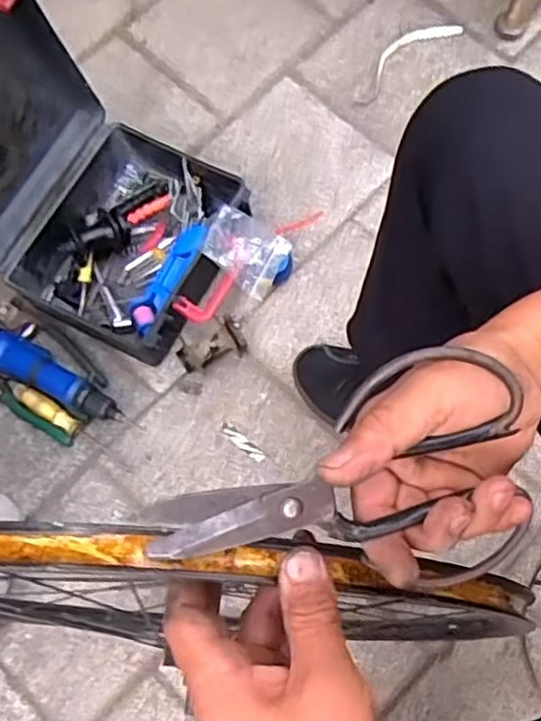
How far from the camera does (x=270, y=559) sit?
0.360 m

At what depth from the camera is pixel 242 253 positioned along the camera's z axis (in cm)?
95.1

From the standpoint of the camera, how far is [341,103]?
1119mm

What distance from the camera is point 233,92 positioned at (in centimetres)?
114.4

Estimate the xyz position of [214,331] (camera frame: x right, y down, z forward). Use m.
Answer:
(-0.068, -0.032, 0.979)

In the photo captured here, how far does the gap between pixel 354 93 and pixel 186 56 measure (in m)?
0.256

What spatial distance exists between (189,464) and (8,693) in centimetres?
35.1

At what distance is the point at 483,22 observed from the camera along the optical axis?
112.6 cm

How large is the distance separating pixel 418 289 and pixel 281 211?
1.676 feet

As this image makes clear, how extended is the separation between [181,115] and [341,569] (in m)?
0.918

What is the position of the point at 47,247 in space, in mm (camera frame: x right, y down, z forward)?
(-285, -140, 1010)

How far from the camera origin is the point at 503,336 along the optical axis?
0.359m

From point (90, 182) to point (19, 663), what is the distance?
0.644 metres

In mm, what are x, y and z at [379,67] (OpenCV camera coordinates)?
(177, -442, 1131)

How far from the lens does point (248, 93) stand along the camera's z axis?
1144 millimetres

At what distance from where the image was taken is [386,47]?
113.6 centimetres

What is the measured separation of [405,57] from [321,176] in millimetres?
242

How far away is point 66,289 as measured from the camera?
103.4 cm
